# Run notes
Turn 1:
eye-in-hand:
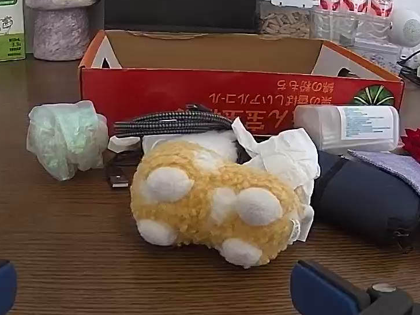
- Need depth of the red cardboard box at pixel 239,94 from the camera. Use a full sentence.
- The red cardboard box at pixel 239,94 has a depth from the camera of 39.2 centimeters.
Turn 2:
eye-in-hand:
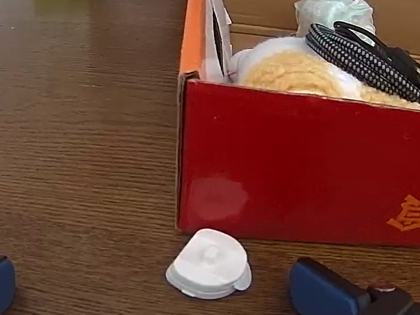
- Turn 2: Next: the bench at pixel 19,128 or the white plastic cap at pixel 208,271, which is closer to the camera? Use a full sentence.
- Of the bench at pixel 19,128 and the white plastic cap at pixel 208,271, the lower depth value goes to the white plastic cap.
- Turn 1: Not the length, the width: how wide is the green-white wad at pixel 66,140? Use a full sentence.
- Width-wise, the green-white wad at pixel 66,140 comes in at 6.4 centimeters.
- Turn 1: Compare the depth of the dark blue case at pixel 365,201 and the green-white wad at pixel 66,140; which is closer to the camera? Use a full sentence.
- Of the green-white wad at pixel 66,140 and the dark blue case at pixel 365,201, the one nearer the lens is the dark blue case.
